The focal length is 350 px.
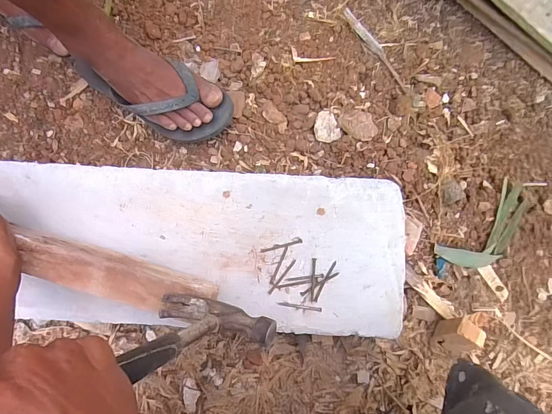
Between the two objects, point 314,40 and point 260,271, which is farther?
point 314,40

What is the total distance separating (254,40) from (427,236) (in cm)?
40.7

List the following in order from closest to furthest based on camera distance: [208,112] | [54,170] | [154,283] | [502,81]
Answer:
[154,283] → [54,170] → [208,112] → [502,81]

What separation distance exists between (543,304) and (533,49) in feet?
1.204

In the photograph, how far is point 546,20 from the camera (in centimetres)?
48.4

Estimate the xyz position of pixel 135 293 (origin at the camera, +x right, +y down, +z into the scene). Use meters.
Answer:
(-0.150, 0.093, 0.368)

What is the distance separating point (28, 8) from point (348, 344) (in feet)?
1.865

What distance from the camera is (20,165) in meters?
0.424

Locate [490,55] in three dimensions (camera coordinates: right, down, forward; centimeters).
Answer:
(32.6, -23.2, 55.4)

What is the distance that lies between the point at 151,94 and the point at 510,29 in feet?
1.696

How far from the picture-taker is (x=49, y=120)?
1.746 ft

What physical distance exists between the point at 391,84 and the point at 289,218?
0.295 metres

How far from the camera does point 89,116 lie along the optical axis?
54.0 cm

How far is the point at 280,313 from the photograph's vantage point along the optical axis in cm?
43.3

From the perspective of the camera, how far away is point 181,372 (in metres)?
0.508

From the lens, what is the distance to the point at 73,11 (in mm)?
377

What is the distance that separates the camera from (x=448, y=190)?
537 mm

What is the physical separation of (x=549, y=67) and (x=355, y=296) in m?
0.439

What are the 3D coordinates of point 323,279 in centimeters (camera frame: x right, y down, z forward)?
(5.8, 9.0, 43.7)

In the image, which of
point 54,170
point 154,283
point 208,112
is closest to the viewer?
point 154,283

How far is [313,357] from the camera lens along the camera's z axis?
1.684ft

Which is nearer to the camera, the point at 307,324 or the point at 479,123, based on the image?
the point at 307,324

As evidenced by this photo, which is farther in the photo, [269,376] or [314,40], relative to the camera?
[314,40]
